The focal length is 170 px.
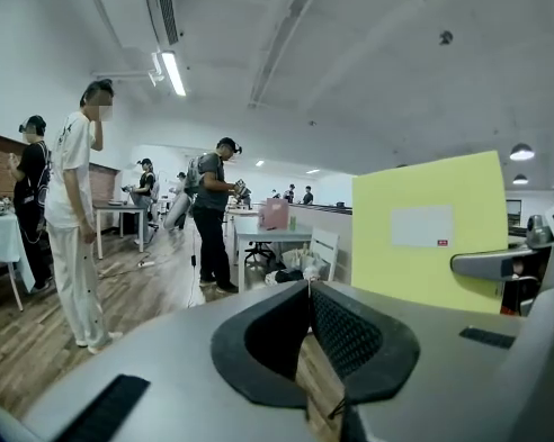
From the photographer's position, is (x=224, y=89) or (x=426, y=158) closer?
(x=224, y=89)

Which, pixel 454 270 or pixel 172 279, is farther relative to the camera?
pixel 172 279

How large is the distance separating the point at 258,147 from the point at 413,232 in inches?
169.58

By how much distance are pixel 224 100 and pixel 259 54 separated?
1692 millimetres

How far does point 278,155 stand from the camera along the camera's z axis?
415.6 centimetres

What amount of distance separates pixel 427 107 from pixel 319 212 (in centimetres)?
368.3

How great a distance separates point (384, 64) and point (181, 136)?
454.3 cm

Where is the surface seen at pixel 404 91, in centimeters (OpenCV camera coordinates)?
(244.8, -253.0, 215.0)

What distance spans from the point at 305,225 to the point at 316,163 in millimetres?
2869

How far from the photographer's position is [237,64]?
7.410 ft

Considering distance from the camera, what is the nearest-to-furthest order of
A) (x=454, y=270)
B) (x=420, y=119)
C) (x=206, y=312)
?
(x=206, y=312) → (x=454, y=270) → (x=420, y=119)

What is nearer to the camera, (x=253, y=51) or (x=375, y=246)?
(x=375, y=246)

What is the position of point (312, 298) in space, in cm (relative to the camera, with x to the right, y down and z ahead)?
(2.1, 5.0, 10.3)

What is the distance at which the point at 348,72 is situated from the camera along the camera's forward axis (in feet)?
7.093

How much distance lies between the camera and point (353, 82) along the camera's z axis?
2377 millimetres

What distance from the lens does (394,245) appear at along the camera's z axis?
0.218 meters

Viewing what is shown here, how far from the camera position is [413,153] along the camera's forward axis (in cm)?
410.6

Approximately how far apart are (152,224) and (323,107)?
5.404 m

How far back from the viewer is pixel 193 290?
184.9cm

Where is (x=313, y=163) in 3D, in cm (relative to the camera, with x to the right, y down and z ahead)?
(96.5, -154.7, 429.1)

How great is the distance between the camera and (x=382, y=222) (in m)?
0.236

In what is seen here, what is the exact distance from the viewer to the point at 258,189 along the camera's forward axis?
5073 mm

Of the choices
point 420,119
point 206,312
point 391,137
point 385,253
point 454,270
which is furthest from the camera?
point 391,137
